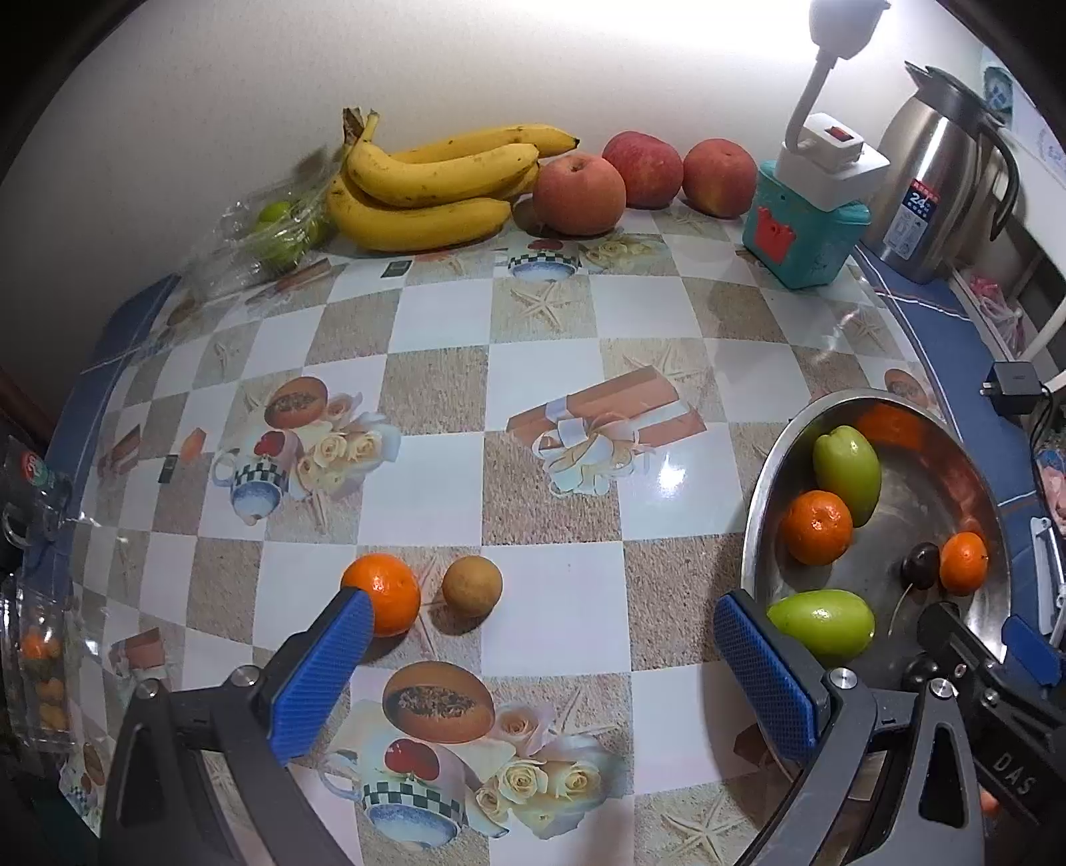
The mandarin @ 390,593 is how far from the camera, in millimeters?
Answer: roughly 155 mm
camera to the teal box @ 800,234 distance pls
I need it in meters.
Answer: roughly 0.216 m
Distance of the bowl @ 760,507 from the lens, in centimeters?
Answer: roughly 15.8 cm
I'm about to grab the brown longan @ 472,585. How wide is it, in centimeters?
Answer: roughly 2.5 cm
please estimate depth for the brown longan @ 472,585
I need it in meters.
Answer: roughly 0.163 m
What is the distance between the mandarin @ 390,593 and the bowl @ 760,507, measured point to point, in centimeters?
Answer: roughly 16.1 cm
